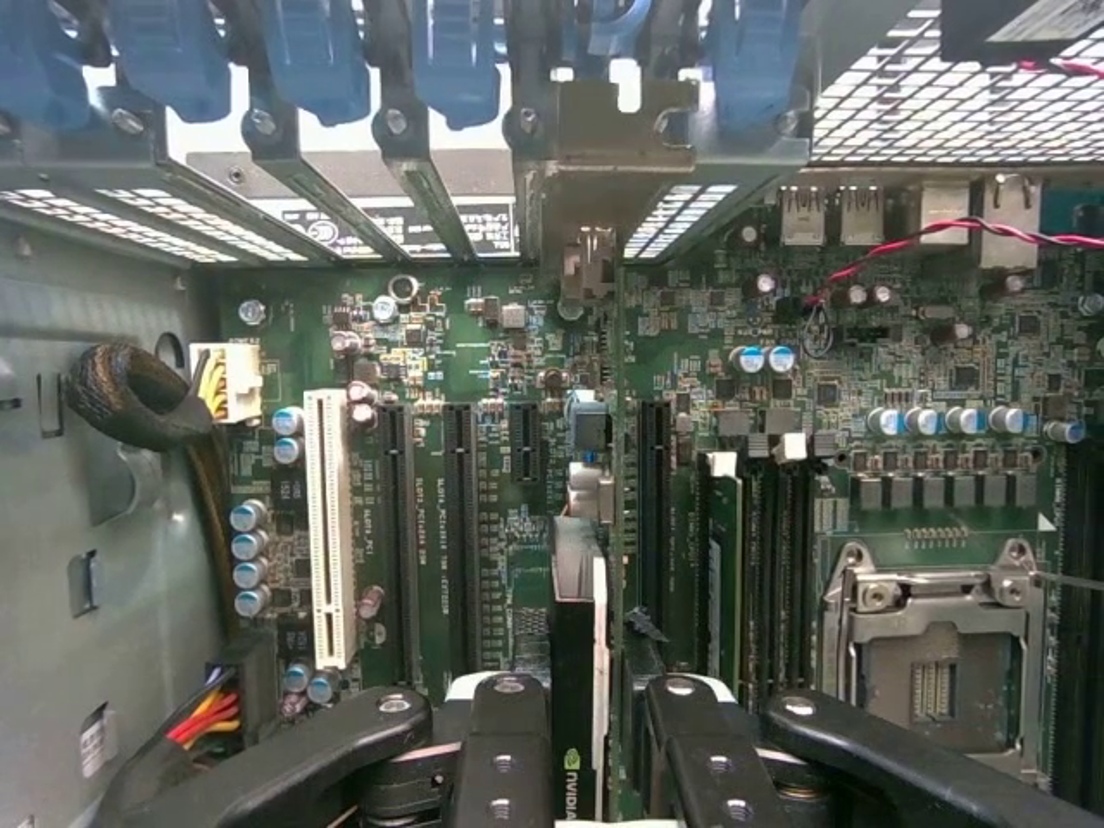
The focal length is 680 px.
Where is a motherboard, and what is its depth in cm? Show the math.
Position in the image: (815, 473)
Edges: (232, 463), (1062, 504)
Apparent size = sqrt((1062 - 232)^2 + (504 - 463)^2) = 831 px
Physical size: about 27.3 cm
Depth = focal length * physical size / apparent size = 680 * 27.3 / 831 = 22.3 cm
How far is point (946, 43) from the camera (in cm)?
8.9
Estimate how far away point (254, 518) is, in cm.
21.2
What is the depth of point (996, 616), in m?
0.223
